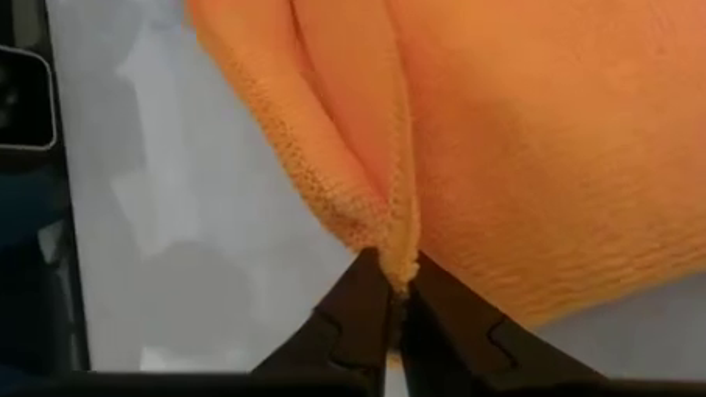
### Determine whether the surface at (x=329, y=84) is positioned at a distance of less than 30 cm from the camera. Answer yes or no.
Yes.

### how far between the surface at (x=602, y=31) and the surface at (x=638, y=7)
8 mm.

